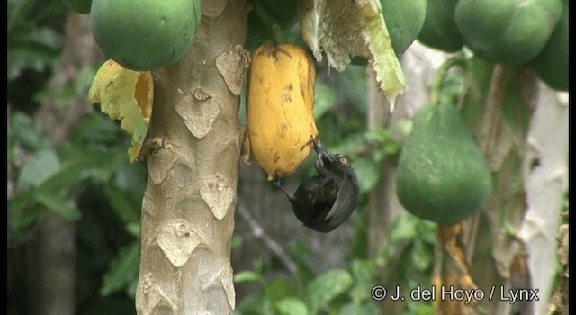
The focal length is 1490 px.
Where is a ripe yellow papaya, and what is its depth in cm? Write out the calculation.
Location: (280, 108)
Opposite edges: (280, 45), (280, 176)
Size in pixels = 176 - 45 = 131 px
Real size ≈ 17.7 cm
Depth = focal length · real size / size in pixels = 1490 · 17.7 / 131 = 201.3 cm
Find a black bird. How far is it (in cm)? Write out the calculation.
Location: (325, 193)
Opposite edges: (311, 229), (339, 156)
Size in pixels = √((339 - 311)² + (229 - 156)²) = 78 px
Real size ≈ 10.9 cm
Depth = focal length · real size / size in pixels = 1490 · 10.9 / 78 = 208.2 cm
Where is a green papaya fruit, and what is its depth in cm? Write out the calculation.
Location: (442, 168)
Opposite edges: (433, 104), (449, 225)
Size in pixels = √((449 - 433)² + (225 - 104)²) = 122 px
Real size ≈ 22.4 cm
Depth = focal length · real size / size in pixels = 1490 · 22.4 / 122 = 273.6 cm
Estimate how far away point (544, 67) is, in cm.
276.1
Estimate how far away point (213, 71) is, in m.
2.009
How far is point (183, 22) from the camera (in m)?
1.915
